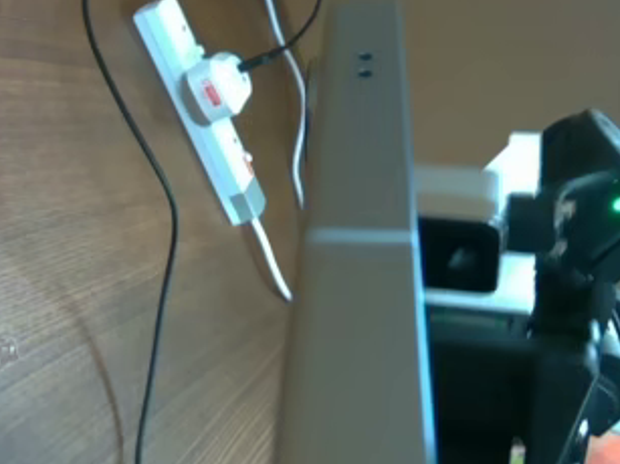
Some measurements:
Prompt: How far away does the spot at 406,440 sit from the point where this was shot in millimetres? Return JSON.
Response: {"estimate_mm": 64}

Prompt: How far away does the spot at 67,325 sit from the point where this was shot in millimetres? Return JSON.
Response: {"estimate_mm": 372}

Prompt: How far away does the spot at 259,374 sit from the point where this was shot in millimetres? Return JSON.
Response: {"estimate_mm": 580}

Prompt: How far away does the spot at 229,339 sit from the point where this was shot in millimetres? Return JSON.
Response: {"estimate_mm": 545}

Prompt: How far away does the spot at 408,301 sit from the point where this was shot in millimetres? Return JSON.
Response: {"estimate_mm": 76}

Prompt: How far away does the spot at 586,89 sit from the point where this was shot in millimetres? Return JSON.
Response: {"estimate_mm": 908}

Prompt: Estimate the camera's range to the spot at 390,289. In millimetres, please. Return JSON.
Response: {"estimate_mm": 78}

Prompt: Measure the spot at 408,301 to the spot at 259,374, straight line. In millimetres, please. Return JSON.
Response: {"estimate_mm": 520}

